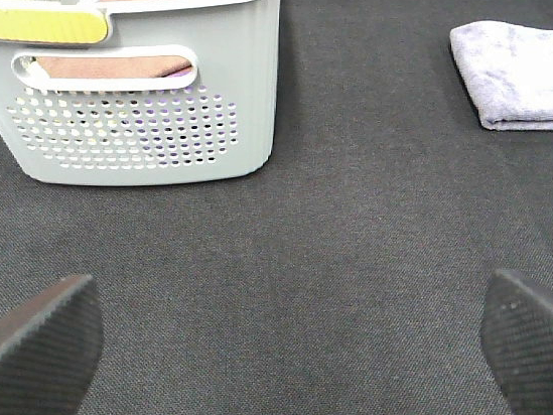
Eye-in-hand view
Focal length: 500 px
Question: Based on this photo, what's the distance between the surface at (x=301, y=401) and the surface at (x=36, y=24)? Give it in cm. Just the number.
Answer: 28.4

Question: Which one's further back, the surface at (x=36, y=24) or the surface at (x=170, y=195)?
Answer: surface at (x=170, y=195)

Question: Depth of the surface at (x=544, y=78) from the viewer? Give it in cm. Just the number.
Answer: 49.2

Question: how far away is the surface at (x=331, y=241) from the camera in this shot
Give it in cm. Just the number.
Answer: 40.8

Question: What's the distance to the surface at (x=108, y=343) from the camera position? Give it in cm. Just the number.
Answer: 35.8

